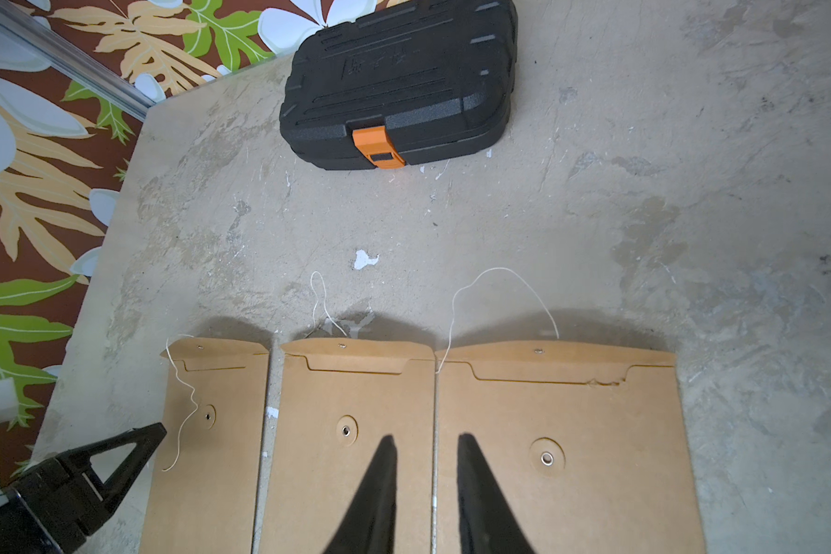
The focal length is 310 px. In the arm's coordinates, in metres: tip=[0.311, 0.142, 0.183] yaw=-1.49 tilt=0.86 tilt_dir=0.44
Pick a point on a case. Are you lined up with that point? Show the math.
Case: at (399, 78)
Where the gripper would land if lowered straight down: (508, 414)
Error right in the picture ~ -0.068 m
Error up in the picture ~ 0.274 m
Picture right, in the arm's axes = (cos(yaw), sin(yaw)) = (cos(-1.49), sin(-1.49)) = (0.081, -0.997)
Picture up, in the arm's axes = (-sin(yaw), cos(yaw)) = (0.997, 0.081)
Move = error right * picture right + error up * picture up = -0.068 * (0.081, -0.997) + 0.274 * (0.997, 0.081) = (0.268, 0.090) m
New position = tip + move = (0.311, 0.142) + (0.268, 0.090) = (0.579, 0.232) m
Distance to move = sqrt(0.268**2 + 0.090**2) = 0.283 m
Lined up (within 0.02 m)? 0.283 >= 0.02, so no
